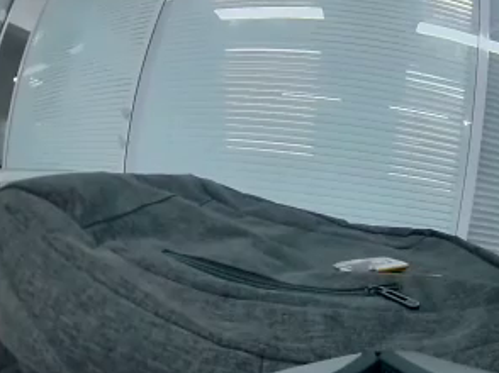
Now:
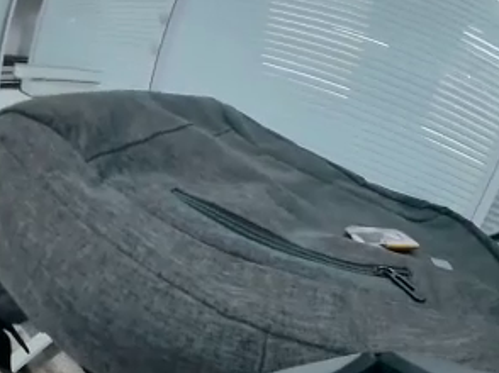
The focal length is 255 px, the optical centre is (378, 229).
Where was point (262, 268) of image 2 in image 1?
[252, 303]
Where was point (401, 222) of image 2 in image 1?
[388, 251]
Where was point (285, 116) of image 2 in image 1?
[258, 184]
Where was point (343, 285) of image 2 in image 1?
[334, 307]
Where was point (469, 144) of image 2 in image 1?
[435, 170]
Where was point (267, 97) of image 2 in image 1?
[237, 170]
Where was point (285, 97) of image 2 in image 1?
[255, 167]
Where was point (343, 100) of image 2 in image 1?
[309, 158]
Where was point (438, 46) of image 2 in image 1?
[383, 89]
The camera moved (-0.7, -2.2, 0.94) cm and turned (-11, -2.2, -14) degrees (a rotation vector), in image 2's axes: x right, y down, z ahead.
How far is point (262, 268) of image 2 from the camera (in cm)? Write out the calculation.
Match in image 1: (252, 303)
Lens distortion: too large to triangulate
Depth by eye: about 12.5 cm
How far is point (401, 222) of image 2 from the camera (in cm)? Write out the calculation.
Match in image 1: (388, 251)
Lens distortion: small
With the camera's turn undone = (388, 251) rotated by (11, 2.2, 14) degrees = (398, 205)
Shift in y = 205 - 222 = -17 px
Pixels from centre = 205 - 229 = -24 px
Depth = (focal length * move down - pixels from centre * move ahead) / shift = (255 * (-2.2) - (-24) * 0.94) / (-17) = (-561 - (-22.56)) / (-17) = -538.44 / (-17) = 31.7 cm
